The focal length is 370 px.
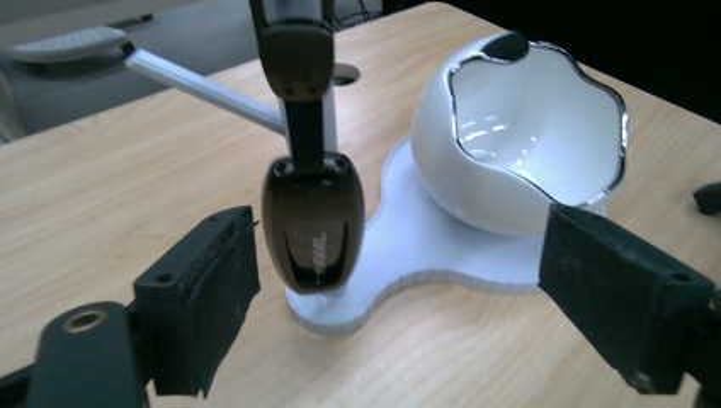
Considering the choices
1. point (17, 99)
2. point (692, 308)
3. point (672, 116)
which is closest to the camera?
point (692, 308)

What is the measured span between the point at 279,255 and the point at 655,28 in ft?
2.40

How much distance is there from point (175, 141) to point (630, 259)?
356mm

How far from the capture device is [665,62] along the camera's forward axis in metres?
0.60

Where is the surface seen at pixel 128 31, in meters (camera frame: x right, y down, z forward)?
(-1.127, -0.839, 1.775)

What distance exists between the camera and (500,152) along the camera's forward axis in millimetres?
292

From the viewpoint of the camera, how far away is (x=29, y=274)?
0.25 m

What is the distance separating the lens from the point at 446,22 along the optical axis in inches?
20.02

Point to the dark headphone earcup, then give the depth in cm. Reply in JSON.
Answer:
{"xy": [313, 220], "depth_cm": 14.8}

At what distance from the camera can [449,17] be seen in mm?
519

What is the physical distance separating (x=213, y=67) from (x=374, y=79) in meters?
1.41

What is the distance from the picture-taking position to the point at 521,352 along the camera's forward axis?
219 millimetres

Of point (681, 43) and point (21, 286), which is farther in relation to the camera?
point (681, 43)

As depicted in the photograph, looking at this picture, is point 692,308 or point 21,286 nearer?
point 692,308

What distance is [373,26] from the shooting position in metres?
0.50

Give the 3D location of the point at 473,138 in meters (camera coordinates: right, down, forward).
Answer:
(0.087, -0.051, 0.285)

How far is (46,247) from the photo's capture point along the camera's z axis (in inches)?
10.35

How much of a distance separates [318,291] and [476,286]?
114 millimetres
